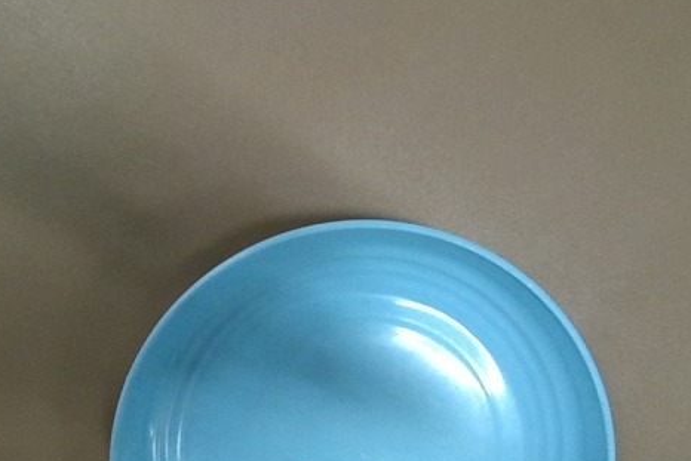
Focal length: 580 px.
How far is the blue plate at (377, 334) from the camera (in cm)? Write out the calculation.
Physical span ≈ 19.3 cm
Edges: (111, 432), (613, 432)
Apparent span = 613 - 111 = 502 px
Depth = focal length × physical span / apparent span = 580 × 19.3 / 502 = 22.3 cm
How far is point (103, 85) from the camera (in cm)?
22.7
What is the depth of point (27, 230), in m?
0.231
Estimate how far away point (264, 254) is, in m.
0.214
